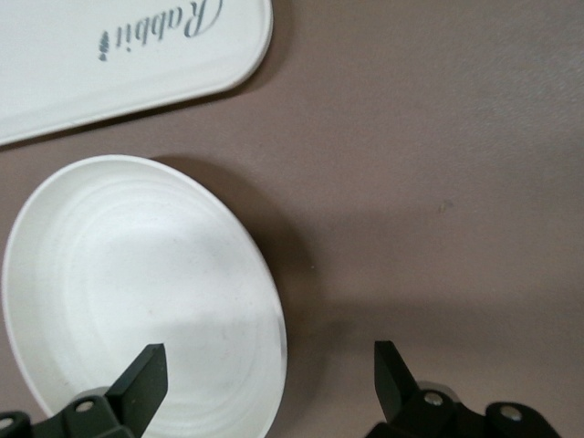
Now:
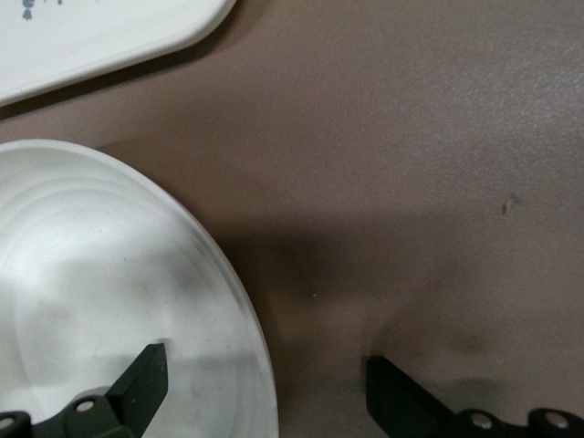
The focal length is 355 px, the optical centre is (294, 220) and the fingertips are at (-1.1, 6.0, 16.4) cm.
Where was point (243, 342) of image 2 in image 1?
[262, 299]
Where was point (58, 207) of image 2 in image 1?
[124, 201]
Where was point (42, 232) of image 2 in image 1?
[110, 219]
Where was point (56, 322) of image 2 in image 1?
[119, 286]
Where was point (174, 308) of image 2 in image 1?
[211, 276]
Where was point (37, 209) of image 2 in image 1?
[108, 202]
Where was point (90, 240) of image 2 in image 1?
[148, 225]
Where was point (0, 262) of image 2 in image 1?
[76, 240]
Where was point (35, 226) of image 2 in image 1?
[104, 214]
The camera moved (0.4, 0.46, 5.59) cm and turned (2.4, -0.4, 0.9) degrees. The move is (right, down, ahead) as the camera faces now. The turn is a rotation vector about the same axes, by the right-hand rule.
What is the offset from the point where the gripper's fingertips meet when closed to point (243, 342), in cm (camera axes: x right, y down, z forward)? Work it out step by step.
Match in image 1: (262, 299)
Lens distortion: small
Without the rotation = (262, 299) rotated by (-2.4, 0.4, -0.9) degrees = (266, 315)
Shift in y = 315 - 342 = -27 px
Pixels from centre = 315 - 220 = 95 px
Depth = (focal length * move down - pixels from centre * move ahead) / shift = (355 * 0.46 - 95 * 5.59) / (-27) = (163.3 - 531.05) / (-27) = -367.75 / (-27) = 13.6 cm
Right of the camera = (x - centre x) * depth / focal length = (243 - 294) * 13.6 / 355 = -2.0 cm
Down from the camera = (y - centre y) * depth / focal length = (342 - 220) * 13.6 / 355 = 4.7 cm
From the fingertips = (right, down, depth) - fingertips = (-2.0, 4.7, 13.6) - (-1.1, 6.0, 16.4) = (-0.9, -1.3, -2.8) cm
Is that point where the fingertips would close? maybe
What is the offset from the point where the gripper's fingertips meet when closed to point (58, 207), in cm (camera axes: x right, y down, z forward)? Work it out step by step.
Match in image 1: (124, 201)
Lens distortion: small
Without the rotation = (124, 201) rotated by (-2.4, 0.4, -0.9) degrees = (127, 219)
Shift in x = 127 - 58 = 69 px
Pixels from centre = 127 - 294 = -167 px
Depth = (focal length * move right - pixels from centre * move ahead) / shift = (355 * 0.4 - (-167) * 5.59) / 69 = (142 - (-933.53)) / 69 = 1075.53 / 69 = 15.6 cm
Right of the camera ≈ -10.5 cm
Down from the camera ≈ -0.6 cm
From the fingertips = (right, down, depth) - fingertips = (-10.5, -0.6, 15.6) - (-1.1, 6.0, 16.4) = (-9.4, -6.6, -0.8) cm
Is that point where the fingertips would close? no
